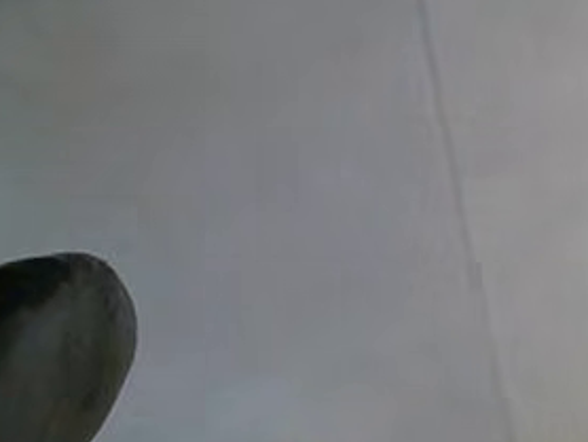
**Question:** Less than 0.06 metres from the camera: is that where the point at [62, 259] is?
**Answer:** no

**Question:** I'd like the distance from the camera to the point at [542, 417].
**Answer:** roughly 0.633 metres

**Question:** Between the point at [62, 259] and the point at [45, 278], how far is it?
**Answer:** roughly 0.008 metres

